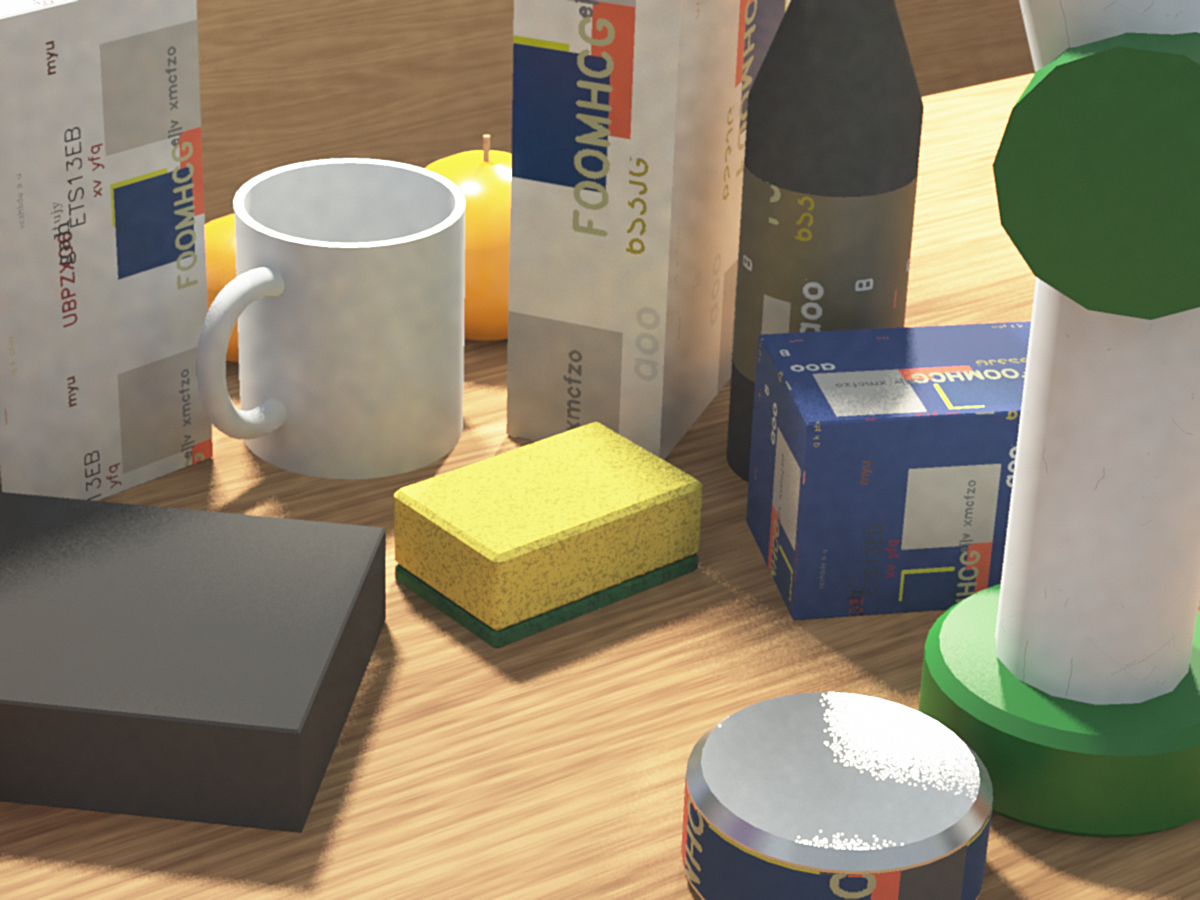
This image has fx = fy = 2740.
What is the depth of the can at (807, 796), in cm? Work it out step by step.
Actual span ~ 8.4 cm
Edges: (684, 796), (992, 796)
Span in pixels = 992 - 684 = 308 px
Depth = focal length * actual span / span in pixels = 2740 * 8.4 / 308 = 74.7 cm
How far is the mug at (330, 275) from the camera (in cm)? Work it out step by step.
Actual span ~ 11.9 cm
Edges: (328, 477), (332, 160)
Span in pixels = sqrt((332 - 328)**2 + (477 - 160)**2) = 317 px
Depth = focal length * actual span / span in pixels = 2740 * 11.9 / 317 = 102.9 cm
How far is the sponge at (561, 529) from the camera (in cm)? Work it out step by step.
Actual span ~ 10.3 cm
Edges: (402, 584), (699, 482)
Span in pixels = sqrt((699 - 402)**2 + (584 - 482)**2) = 314 px
Depth = focal length * actual span / span in pixels = 2740 * 10.3 / 314 = 89.9 cm
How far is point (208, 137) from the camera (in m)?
1.452
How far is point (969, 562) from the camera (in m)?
0.897
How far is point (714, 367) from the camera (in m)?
1.031
